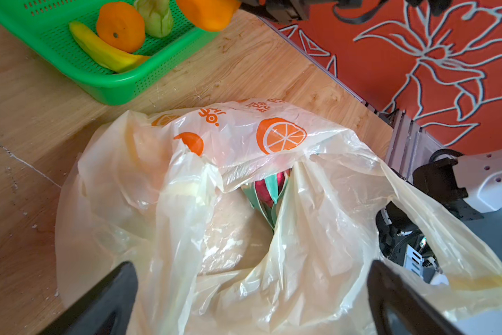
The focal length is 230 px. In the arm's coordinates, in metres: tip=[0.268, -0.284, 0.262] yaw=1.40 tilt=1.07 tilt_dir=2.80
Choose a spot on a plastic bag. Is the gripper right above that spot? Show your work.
Plastic bag: at (135, 206)
Going straight down, the gripper lands at: (187, 295)
Error right in the picture ≈ -0.068 m
Error up in the picture ≈ 0.065 m
Picture right, in the arm's axes = (cos(yaw), sin(yaw)) = (cos(1.40), sin(1.40)) = (0.170, 0.985)
Picture up, in the arm's axes = (-sin(yaw), cos(yaw)) = (-0.985, 0.170)
Move = error right × picture right + error up × picture up = -0.068 × (0.170, 0.985) + 0.065 × (-0.985, 0.170) = (-0.076, -0.056) m
Target = tip + move = (0.268, -0.284) + (-0.076, -0.056) = (0.192, -0.340) m
Distance to move = √((-0.076)² + (-0.056)²) = 0.094 m
Lined up (within 0.02 m)? 0.094 ≥ 0.02, so no
